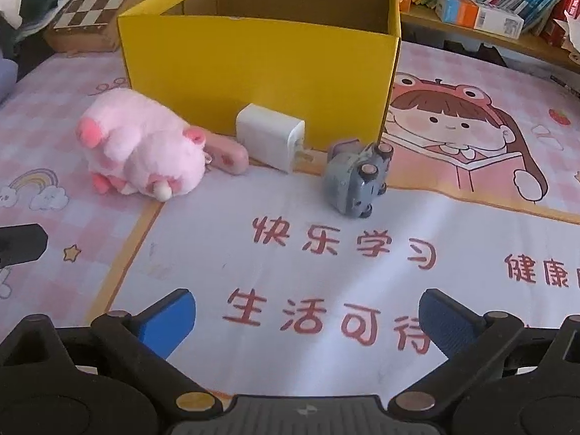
Q1. If the pink plush toy @ [141, 143] and the white charger block @ [269, 135] were accidentally swapped, on which side of the pink plush toy @ [141, 143] would the white charger block @ [269, 135] then be, right or left? Return JSON.
A1. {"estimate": "left"}

Q2. If you packed items into a bag while scanning the picture left to right, would the white charger block @ [269, 135] go in after the grey toy car @ [357, 179]? Return JSON.
A2. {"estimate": "no"}

Q3. Between the claim that the pink plush toy @ [141, 143] is further left than the grey toy car @ [357, 179] and the claim that the grey toy car @ [357, 179] is further left than the pink plush toy @ [141, 143], which is mistaken, the second claim or the first claim? Return JSON.
A3. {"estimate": "the second claim"}

